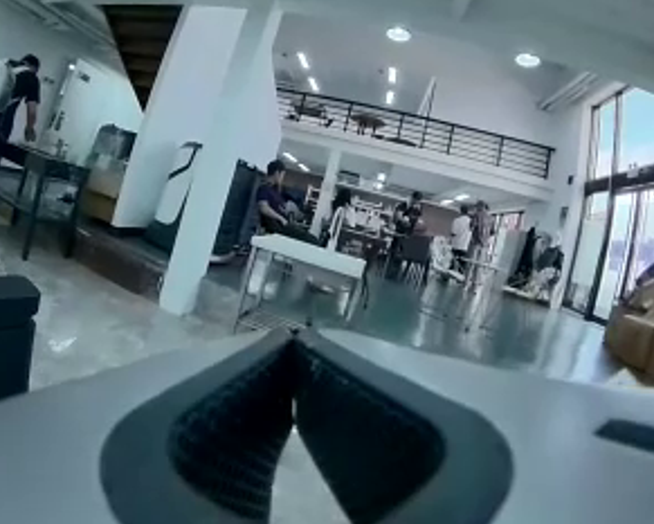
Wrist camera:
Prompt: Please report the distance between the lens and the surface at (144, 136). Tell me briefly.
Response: Around 8.4 ft.

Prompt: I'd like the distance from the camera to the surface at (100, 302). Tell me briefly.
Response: Close to 6.9 ft.

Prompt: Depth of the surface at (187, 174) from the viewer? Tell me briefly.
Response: It's 9.1 ft away.

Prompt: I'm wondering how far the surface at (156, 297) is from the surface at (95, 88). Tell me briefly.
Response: Straight line: 11.8 ft.

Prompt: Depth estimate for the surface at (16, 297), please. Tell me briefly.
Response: About 0.7 ft.

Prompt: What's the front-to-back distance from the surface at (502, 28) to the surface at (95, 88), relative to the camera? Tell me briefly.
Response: by 5.7 ft

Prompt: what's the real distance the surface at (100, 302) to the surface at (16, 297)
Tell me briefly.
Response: It's about 7.6 ft.

